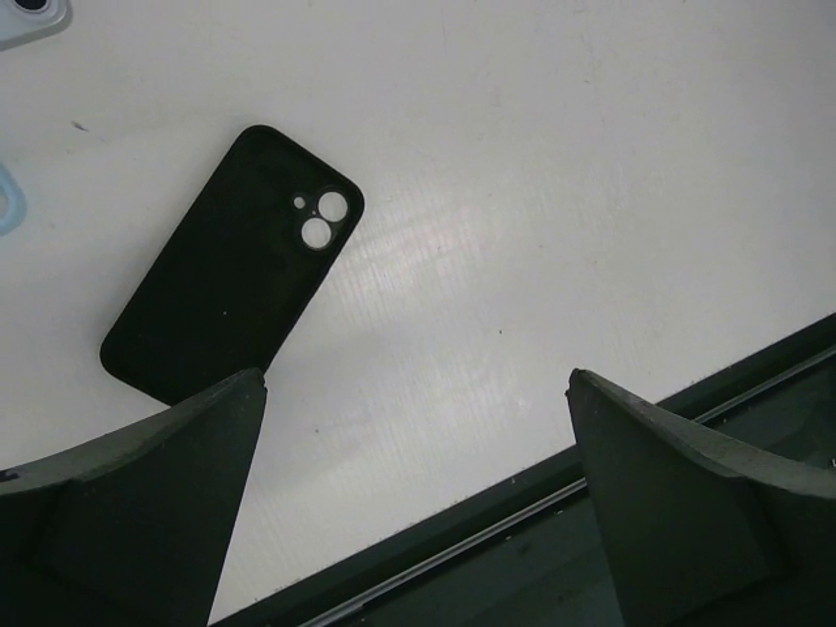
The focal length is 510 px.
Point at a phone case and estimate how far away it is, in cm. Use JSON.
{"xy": [233, 280], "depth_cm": 27.0}
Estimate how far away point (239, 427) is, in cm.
12.9
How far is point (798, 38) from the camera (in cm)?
37.7
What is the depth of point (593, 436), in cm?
12.9
